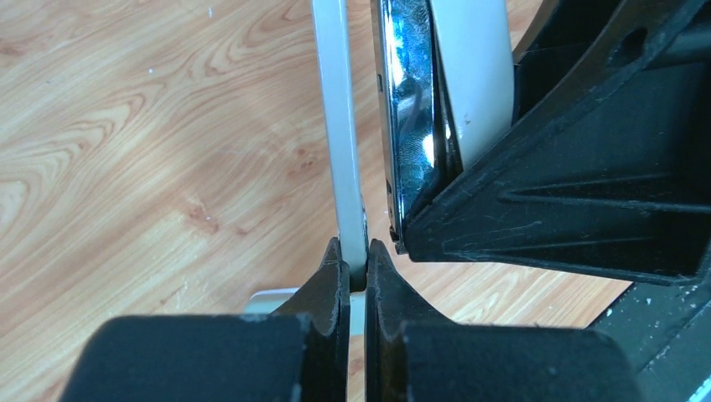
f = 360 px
Query: 20 cm — is the surface at (682,25) closer than that to the camera? Return a boolean.
Result: true
Query: What's the camera depth reading for the surface at (55,35)? In cm, please.
Result: 26.1
Query: How far off is the surface at (672,38) from whoever took this picture? In cm, please.
Result: 7.3
Query: Compute the norm of the vector from the surface at (682,25) to the surface at (425,218). In cm, please.
Result: 7.4
Query: what depth is the surface at (46,196) at
In cm, please.
Result: 25.7
Query: Identify the one closer to the camera: the surface at (75,109) or the surface at (425,218).
Result: surface at (425,218)
Query: Find the depth of the surface at (545,232). In cm, please.
Result: 11.0
Query: Distance of the surface at (545,232) relative to the surface at (75,109)? In cm, please.
Result: 31.6
